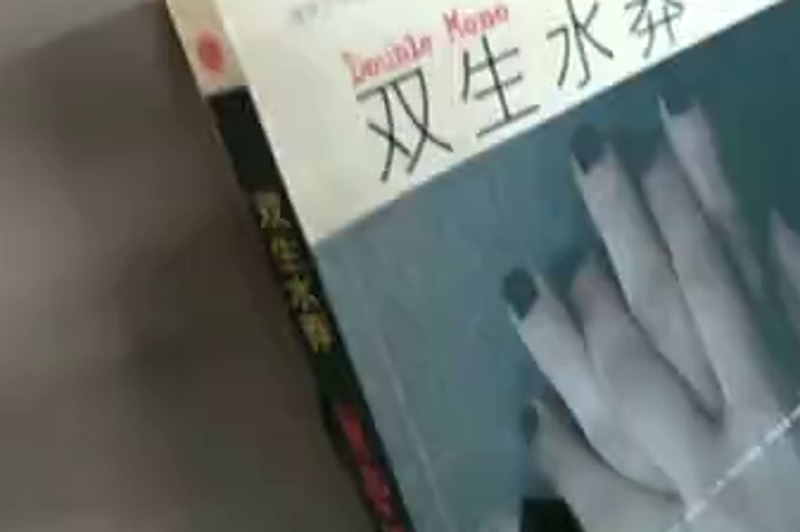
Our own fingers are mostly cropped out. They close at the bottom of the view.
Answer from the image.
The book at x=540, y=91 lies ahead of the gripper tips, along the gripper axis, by 0.03 m.
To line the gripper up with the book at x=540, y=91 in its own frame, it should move 0.05 m right and 0.07 m up.
